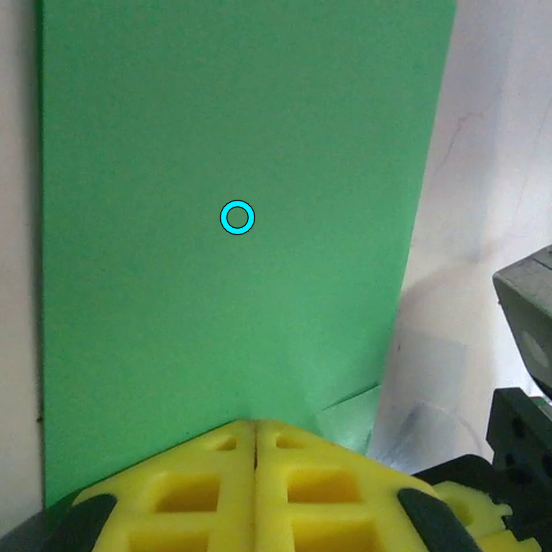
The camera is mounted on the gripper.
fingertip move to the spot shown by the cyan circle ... 0.003 metres to the left / 0.048 metres up / 0.002 metres forward
